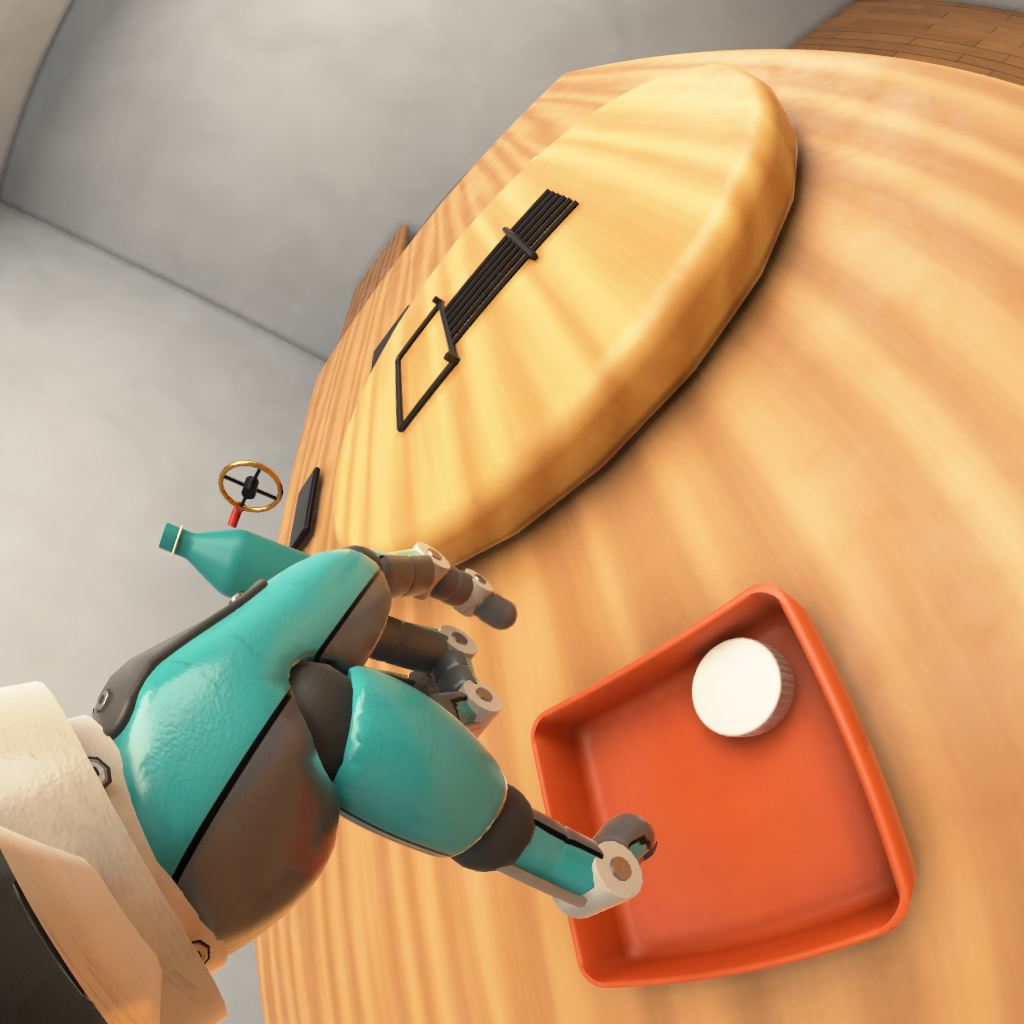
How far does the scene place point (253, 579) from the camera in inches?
16.18

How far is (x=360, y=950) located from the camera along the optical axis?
23.5cm

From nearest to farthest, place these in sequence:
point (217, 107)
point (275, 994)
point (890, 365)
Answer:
point (890, 365) < point (275, 994) < point (217, 107)

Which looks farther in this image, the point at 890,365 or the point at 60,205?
the point at 60,205

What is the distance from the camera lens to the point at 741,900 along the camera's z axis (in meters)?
0.110

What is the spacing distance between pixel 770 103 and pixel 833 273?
12.4 centimetres

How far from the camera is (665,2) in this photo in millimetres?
1138

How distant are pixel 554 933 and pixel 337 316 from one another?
2.345 m

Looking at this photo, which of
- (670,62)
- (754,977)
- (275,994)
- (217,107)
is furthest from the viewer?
(217,107)

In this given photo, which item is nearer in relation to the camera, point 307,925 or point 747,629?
point 747,629

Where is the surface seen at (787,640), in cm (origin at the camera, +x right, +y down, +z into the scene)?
(9.2, 4.3, 14.0)

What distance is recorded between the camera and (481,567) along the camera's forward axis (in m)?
0.295

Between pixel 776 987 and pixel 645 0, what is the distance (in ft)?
8.259

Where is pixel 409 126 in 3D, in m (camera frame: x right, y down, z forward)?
(-0.409, -1.538, 1.486)

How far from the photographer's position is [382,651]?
0.321ft

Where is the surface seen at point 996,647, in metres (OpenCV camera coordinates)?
(0.139, 0.039, 0.086)

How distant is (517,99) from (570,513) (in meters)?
2.055

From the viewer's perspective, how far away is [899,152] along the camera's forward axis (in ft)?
0.481

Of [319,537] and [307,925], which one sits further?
[319,537]

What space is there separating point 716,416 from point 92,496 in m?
1.489

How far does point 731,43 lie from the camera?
126.7 centimetres

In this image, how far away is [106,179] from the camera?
4.049 ft

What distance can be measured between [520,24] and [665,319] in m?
2.081
